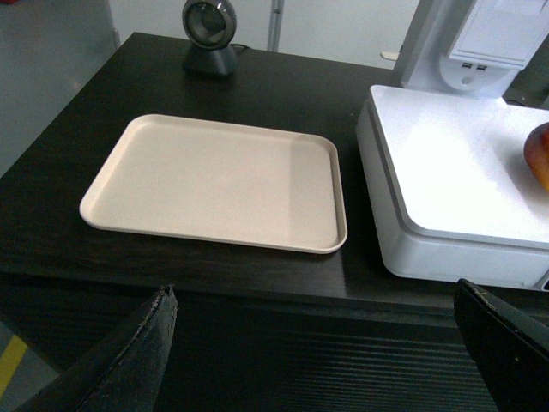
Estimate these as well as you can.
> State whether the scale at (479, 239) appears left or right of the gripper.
right
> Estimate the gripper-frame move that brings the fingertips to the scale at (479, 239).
17.6 cm right, 11.5 cm down, 18.9 cm forward
